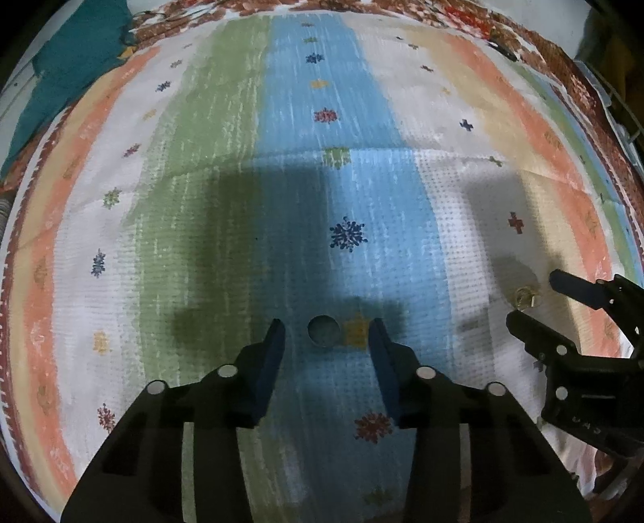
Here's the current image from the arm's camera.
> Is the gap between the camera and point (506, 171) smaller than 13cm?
No
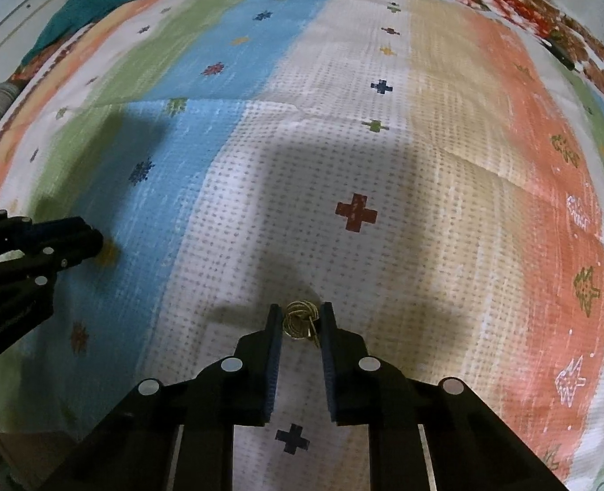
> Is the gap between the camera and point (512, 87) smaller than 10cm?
No
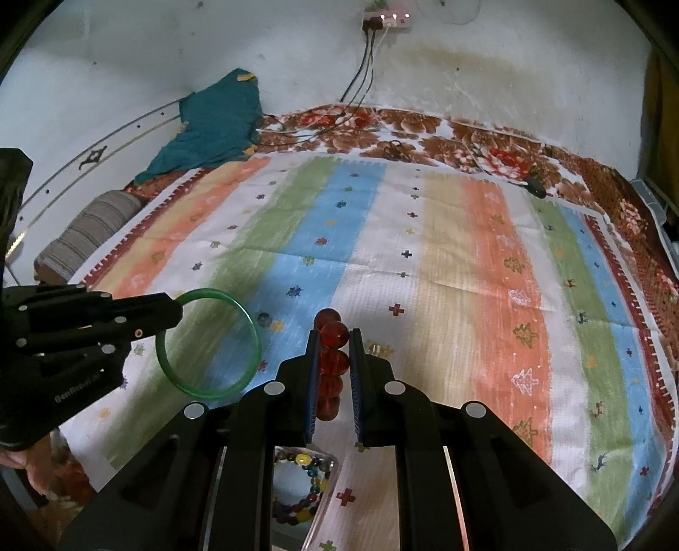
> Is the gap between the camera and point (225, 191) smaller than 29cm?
No
